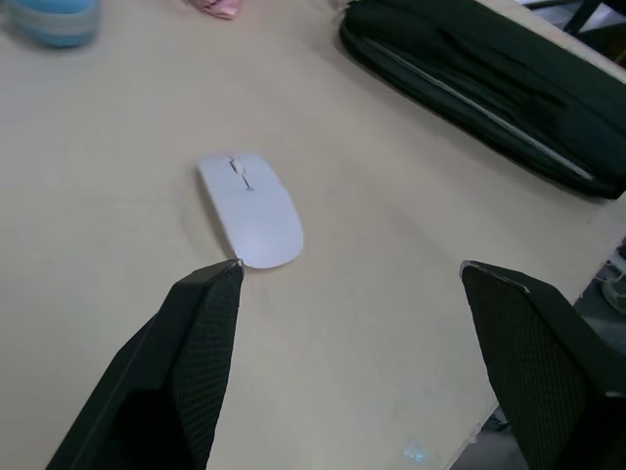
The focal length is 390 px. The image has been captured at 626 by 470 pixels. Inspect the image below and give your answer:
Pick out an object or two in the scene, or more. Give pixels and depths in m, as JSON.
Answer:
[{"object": "mouse", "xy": [252, 207], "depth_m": 0.277}]

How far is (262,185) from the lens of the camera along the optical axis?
29.0 centimetres

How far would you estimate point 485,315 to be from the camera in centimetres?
9.0

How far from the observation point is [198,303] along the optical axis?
0.07 metres

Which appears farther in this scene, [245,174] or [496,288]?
[245,174]

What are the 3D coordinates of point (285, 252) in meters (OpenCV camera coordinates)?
(-0.019, 0.013, 0.261)

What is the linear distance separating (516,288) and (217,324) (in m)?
0.06

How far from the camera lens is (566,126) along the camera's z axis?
41.5 centimetres

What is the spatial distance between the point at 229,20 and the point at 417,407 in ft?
1.51

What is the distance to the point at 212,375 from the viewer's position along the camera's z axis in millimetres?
74

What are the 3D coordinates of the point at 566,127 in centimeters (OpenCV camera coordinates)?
(27.6, -11.4, 41.5)

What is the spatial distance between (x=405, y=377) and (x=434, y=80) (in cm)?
33.5

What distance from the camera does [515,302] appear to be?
0.250 ft

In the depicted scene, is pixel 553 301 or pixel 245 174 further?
pixel 245 174

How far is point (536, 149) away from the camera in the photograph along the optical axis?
0.40 meters

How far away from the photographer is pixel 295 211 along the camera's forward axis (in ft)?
0.93

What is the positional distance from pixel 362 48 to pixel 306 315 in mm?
345

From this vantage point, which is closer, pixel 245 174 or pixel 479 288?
pixel 479 288
